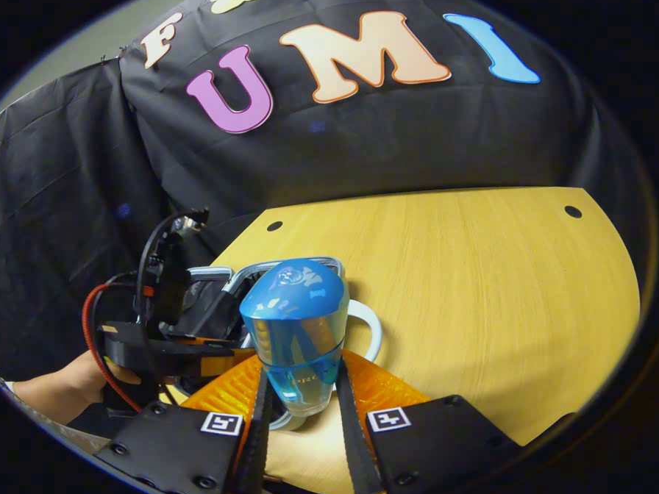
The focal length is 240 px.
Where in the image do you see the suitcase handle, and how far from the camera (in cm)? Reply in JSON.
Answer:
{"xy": [371, 325], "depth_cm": 30.0}

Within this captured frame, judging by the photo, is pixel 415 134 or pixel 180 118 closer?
pixel 415 134

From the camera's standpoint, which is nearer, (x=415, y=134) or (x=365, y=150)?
(x=415, y=134)

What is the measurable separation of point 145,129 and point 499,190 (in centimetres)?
135.2

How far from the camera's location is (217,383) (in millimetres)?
88

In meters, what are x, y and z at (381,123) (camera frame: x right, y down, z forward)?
(0.146, -0.369, 0.539)

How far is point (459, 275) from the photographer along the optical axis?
0.38 meters

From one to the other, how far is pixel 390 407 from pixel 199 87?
94.0cm

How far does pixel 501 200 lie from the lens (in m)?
0.51

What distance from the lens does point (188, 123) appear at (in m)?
0.64

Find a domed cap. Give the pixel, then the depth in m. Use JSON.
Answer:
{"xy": [294, 291], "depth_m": 0.082}

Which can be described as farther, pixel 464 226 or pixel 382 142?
pixel 382 142

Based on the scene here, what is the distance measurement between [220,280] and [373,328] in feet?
1.24

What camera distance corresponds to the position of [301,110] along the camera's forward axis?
0.56 meters

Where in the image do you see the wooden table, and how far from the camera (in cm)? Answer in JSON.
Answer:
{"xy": [456, 273], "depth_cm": 38.6}

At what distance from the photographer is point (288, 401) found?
106 millimetres

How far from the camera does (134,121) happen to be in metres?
0.65

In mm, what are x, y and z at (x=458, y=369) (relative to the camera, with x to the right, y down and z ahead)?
(181, 184, 246)

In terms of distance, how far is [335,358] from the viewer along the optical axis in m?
0.10

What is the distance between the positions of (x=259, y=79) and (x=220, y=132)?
0.26m
